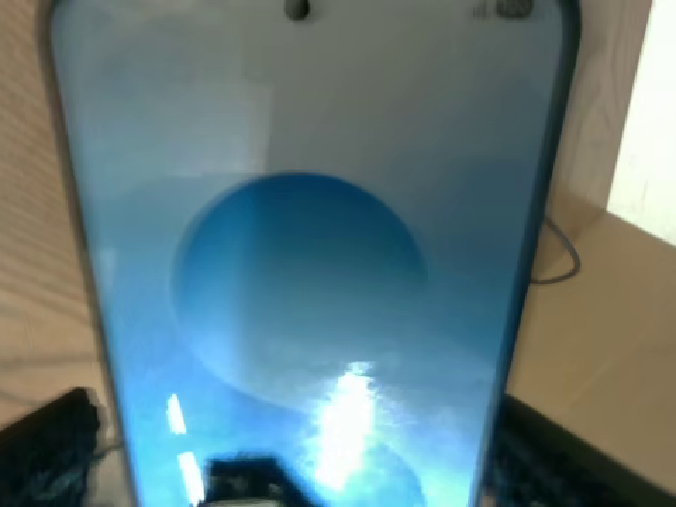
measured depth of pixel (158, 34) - 6.6cm
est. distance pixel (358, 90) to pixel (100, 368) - 29.0cm
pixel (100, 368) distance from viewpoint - 29.0cm
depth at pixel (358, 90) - 7.0cm
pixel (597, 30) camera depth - 43.8cm
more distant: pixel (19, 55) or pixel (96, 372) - pixel (96, 372)
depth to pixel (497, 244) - 7.9cm
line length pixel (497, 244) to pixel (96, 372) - 29.2cm
